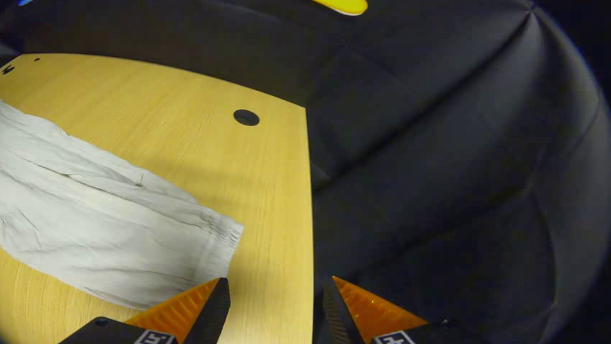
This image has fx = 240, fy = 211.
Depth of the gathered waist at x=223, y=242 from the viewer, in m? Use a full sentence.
Relative to the camera, the gathered waist at x=223, y=242 sits at a depth of 0.265 meters.
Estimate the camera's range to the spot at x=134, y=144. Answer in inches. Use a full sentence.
From the viewpoint of this photo, the spot at x=134, y=144 is 11.5 inches away.
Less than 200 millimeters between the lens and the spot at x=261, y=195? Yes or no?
No.
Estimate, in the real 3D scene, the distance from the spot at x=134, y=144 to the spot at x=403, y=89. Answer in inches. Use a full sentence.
The real-world distance between the spot at x=134, y=144 and the spot at x=403, y=89 is approximately 22.0 inches.
